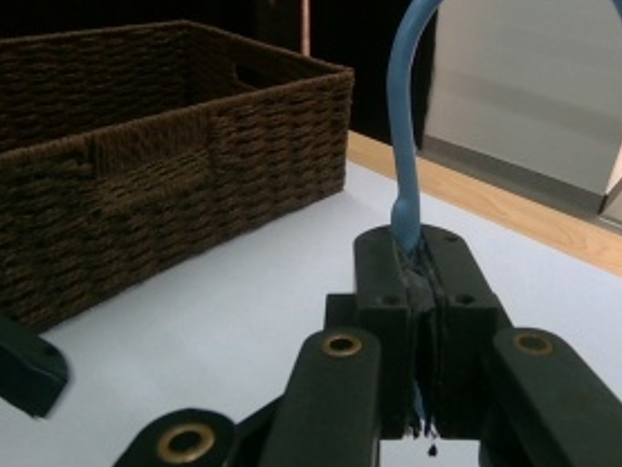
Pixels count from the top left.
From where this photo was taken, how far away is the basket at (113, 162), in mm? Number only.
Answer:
316
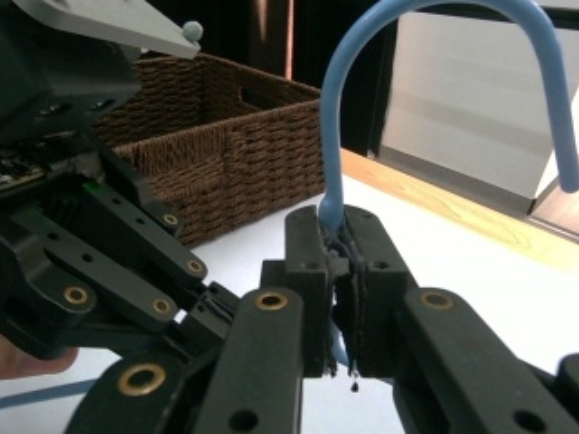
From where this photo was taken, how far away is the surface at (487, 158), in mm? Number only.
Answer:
1663
